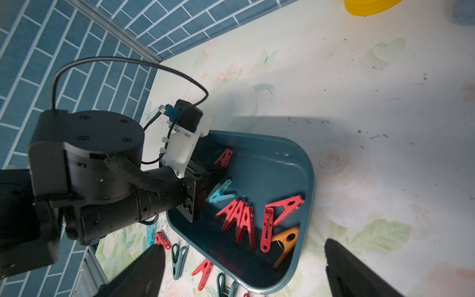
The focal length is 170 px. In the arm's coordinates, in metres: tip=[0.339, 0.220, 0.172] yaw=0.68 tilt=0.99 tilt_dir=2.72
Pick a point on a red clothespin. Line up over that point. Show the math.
Red clothespin: at (224, 157)
Going straight down, the gripper lands at: (310, 236)
Offset right in the image ≈ -0.134 m
Offset up in the image ≈ 0.122 m
Image right, in the arm's axes = (cos(yaw), sin(yaw)) = (cos(0.68), sin(0.68)) = (0.778, 0.629)
Image up, in the arm's axes = (-sin(yaw), cos(yaw)) = (-0.629, 0.778)
Move = offset right * image right + offset up * image up = -0.134 * (0.778, 0.629) + 0.122 * (-0.629, 0.778) = (-0.181, 0.011) m
Target = tip + move = (0.339, 0.220) + (-0.181, 0.011) = (0.158, 0.231) m
Length of the move = sqrt((-0.181)^2 + 0.011^2) = 0.181 m
Lined up to begin with (within 0.02 m)? 0.181 >= 0.02, so no
